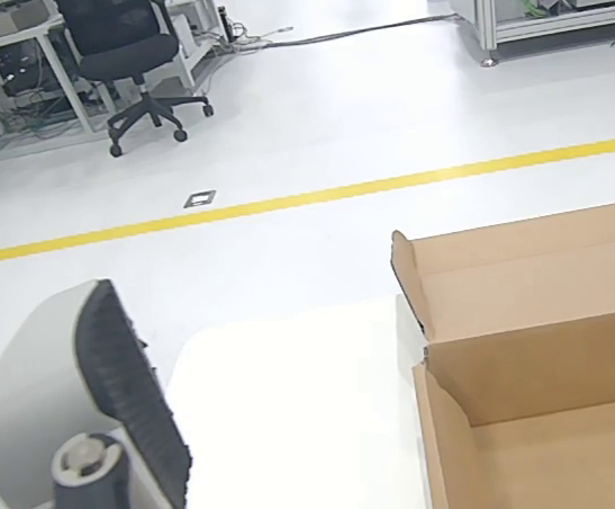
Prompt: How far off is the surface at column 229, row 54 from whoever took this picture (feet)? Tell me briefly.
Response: 13.9 ft from the camera.

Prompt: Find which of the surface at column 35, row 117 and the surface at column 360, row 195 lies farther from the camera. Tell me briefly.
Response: It's the surface at column 35, row 117.

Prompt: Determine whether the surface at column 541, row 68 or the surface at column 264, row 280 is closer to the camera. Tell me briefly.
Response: The surface at column 264, row 280 is closer.

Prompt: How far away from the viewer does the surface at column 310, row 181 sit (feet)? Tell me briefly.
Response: Depth: 7.6 ft.

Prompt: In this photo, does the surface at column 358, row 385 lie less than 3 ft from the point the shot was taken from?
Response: yes

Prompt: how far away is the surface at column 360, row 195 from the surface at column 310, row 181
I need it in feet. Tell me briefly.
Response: roughly 0.9 ft

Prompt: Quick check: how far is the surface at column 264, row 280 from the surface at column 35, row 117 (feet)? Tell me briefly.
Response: About 9.6 ft.

